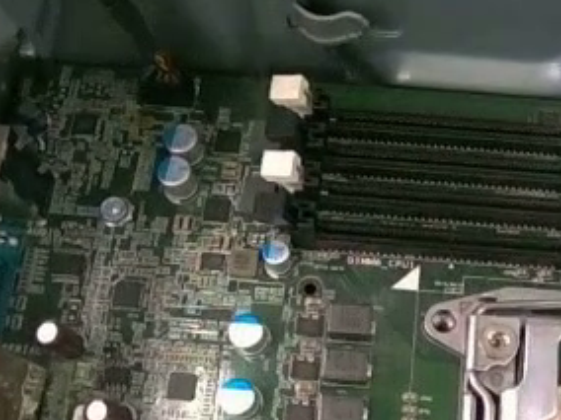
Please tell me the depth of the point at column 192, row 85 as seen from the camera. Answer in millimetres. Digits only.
213
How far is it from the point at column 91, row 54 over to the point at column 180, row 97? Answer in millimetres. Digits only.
25
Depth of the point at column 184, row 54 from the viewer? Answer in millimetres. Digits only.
210
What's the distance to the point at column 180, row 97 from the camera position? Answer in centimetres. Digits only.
21.2
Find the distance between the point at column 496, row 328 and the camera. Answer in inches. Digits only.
6.7
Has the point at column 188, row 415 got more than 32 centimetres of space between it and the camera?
No.
